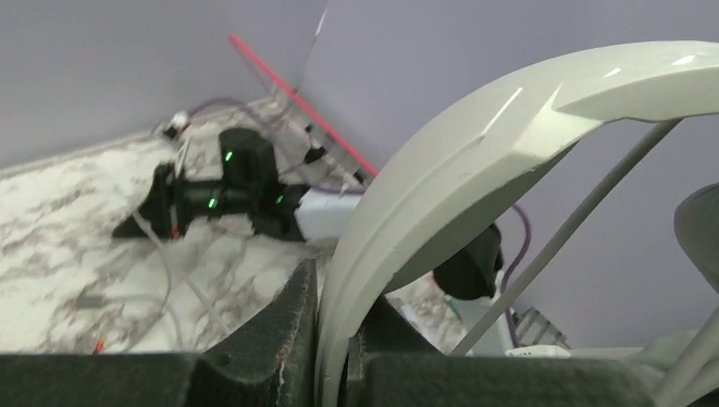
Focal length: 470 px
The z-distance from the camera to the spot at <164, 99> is 34.8 in.
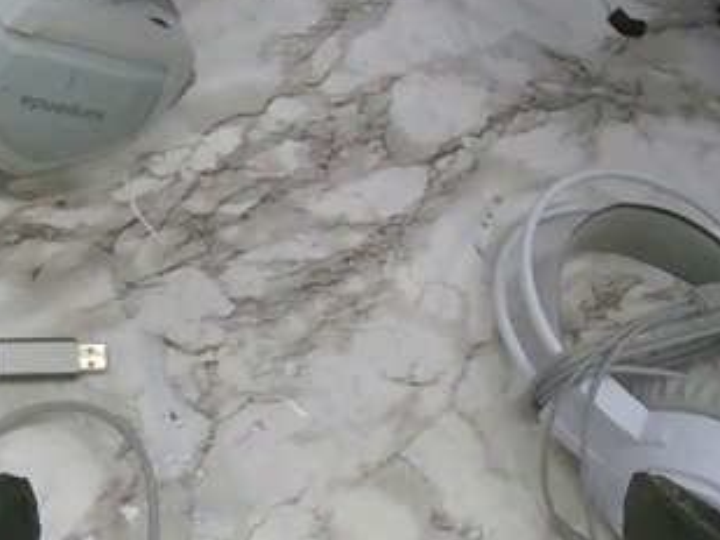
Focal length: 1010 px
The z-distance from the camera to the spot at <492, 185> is 22.4 in.
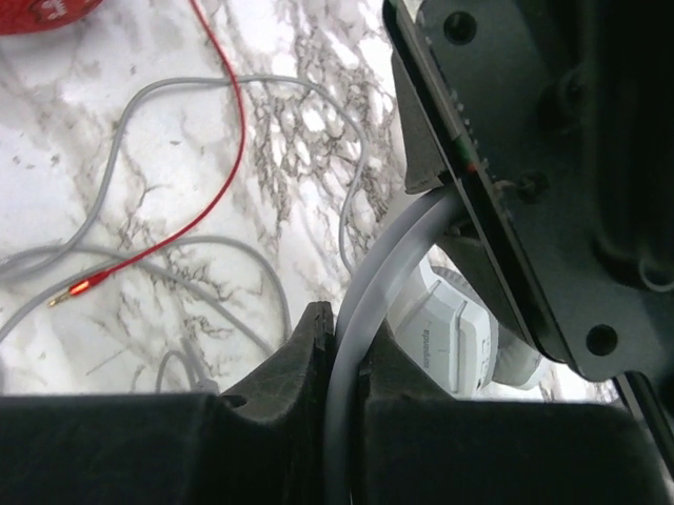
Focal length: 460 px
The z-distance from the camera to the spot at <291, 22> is 15.4 in.
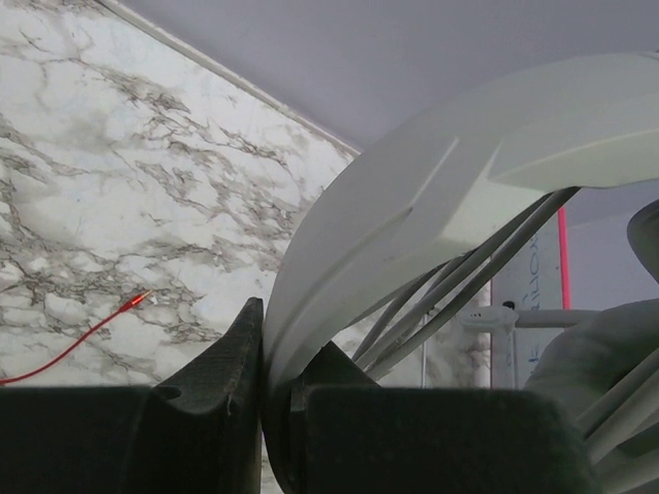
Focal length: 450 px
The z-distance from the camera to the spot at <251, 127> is 23.2 in.
